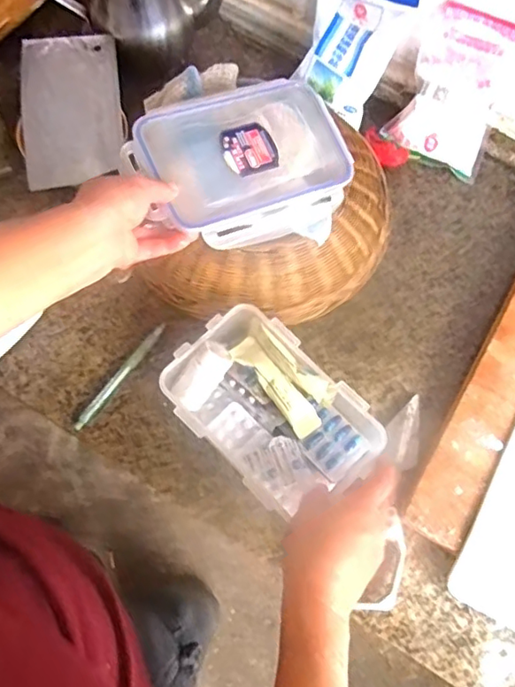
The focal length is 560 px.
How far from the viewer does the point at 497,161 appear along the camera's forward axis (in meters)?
0.68

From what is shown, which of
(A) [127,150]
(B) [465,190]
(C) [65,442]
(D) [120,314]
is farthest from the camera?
(C) [65,442]

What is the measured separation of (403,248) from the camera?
0.64m

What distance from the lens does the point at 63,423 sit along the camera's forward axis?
549 millimetres

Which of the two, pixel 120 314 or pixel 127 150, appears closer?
pixel 127 150

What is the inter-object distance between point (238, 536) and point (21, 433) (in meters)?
0.91

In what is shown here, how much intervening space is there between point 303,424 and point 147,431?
0.15 m

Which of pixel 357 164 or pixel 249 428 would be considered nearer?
pixel 249 428

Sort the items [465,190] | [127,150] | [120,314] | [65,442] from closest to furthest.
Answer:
[127,150], [120,314], [465,190], [65,442]

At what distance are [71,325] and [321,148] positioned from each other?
31.0cm

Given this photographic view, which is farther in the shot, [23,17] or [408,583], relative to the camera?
[23,17]

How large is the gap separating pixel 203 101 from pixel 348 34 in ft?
0.73

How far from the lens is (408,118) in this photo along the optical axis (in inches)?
25.74

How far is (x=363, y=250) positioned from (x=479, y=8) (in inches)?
10.59

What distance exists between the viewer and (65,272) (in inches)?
15.09

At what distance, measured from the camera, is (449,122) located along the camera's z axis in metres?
0.64

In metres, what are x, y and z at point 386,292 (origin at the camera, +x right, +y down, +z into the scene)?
(0.141, -0.056, 0.619)

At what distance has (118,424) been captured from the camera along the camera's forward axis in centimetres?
55.5

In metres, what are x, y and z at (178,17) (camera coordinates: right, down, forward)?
(-0.090, -0.371, 0.648)

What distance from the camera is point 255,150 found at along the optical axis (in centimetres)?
53.4

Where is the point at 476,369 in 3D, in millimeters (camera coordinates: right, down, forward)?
(221, 27, 569)

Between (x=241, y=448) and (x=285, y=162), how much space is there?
0.28 m

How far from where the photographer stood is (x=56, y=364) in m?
0.57
